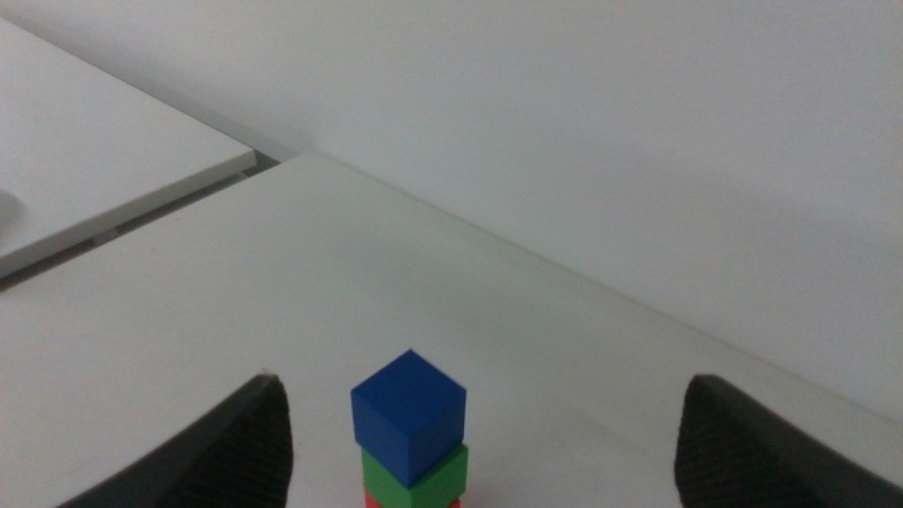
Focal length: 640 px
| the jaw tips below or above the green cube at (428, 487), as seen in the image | Above. |
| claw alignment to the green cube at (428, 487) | Left by 2.2cm / down by 20.1cm. |
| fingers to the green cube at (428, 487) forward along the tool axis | 22.0cm. |
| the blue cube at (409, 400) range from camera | 36.8cm. |
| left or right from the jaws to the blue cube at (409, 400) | Left. |
